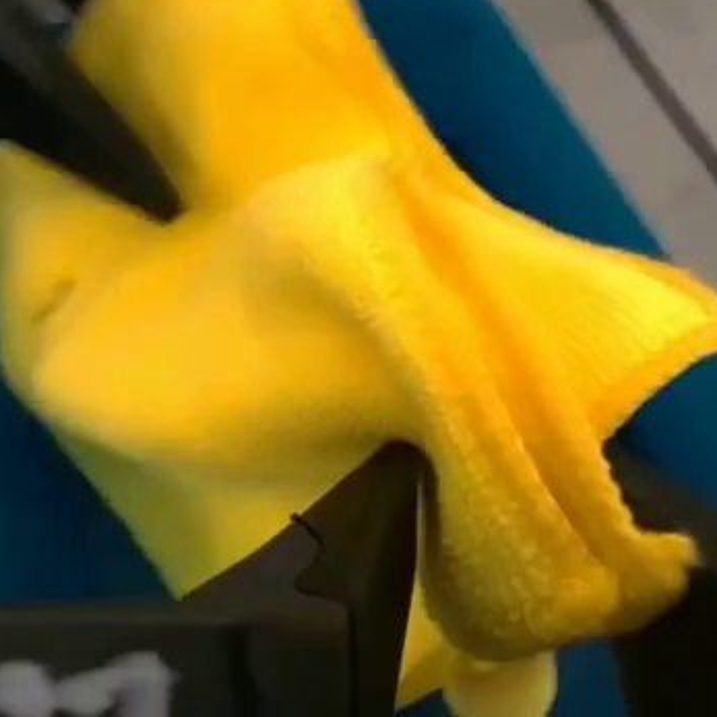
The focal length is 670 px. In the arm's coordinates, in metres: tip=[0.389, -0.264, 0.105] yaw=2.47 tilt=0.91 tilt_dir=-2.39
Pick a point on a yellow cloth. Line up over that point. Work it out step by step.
Yellow cloth: at (354, 310)
Where the gripper would land: (493, 462)
Error right in the picture: about -0.025 m
Error up in the picture: about 0.017 m
Picture right, in the arm's axes = (cos(yaw), sin(yaw)) = (cos(2.47), sin(2.47)) = (-0.783, 0.622)
Picture up, in the arm's axes = (-sin(yaw), cos(yaw)) = (-0.622, -0.783)
Move = error right * picture right + error up * picture up = -0.025 * (-0.783, 0.622) + 0.017 * (-0.622, -0.783) = (0.009, -0.029) m
Goal = tip + move = (0.389, -0.264) + (0.009, -0.029) = (0.398, -0.293) m
Distance to move = sqrt(0.009^2 + (-0.029)^2) = 0.030 m
Lined up before the move (within 0.02 m)? 0.030 >= 0.02, so no
